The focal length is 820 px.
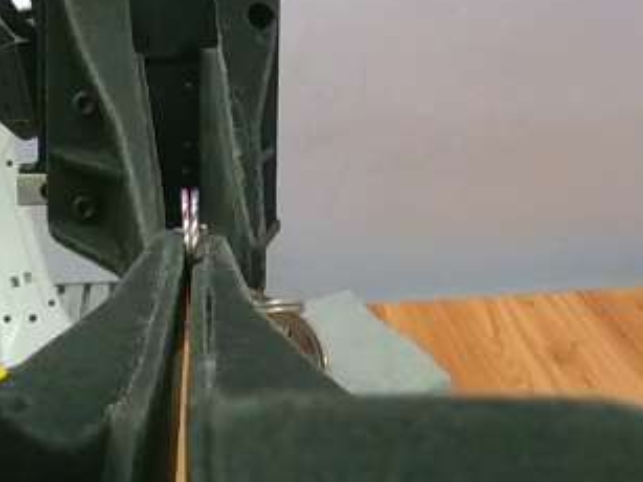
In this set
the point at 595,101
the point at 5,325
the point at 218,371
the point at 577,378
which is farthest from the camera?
the point at 595,101

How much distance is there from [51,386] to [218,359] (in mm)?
19

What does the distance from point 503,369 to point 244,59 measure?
0.701 metres

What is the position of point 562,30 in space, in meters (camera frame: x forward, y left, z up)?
(0.879, -0.255, 0.225)

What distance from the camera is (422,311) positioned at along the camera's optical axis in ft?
3.085

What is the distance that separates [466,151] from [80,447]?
0.916 m

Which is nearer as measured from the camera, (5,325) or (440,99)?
(5,325)

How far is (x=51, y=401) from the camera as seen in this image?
74mm

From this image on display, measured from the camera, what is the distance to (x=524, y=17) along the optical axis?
864 millimetres

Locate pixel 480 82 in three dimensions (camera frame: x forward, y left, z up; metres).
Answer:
(0.895, -0.171, 0.173)

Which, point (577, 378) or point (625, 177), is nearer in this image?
point (577, 378)

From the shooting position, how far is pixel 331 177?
0.923m

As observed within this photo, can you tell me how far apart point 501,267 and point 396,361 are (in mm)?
259

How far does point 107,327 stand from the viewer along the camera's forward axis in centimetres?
9.7

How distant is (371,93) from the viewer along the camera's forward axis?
879 mm

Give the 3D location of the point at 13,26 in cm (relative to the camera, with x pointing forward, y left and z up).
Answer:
(36.5, 14.6, 10.1)

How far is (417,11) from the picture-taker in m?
0.841

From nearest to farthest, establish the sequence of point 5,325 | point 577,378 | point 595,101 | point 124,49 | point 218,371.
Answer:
point 218,371
point 124,49
point 5,325
point 577,378
point 595,101

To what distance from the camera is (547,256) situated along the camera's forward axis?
40.37 inches

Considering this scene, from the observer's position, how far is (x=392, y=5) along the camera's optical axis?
0.832 m

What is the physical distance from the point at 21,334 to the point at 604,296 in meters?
0.666

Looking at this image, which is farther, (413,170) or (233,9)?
(413,170)

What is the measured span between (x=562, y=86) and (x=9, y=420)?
934 mm
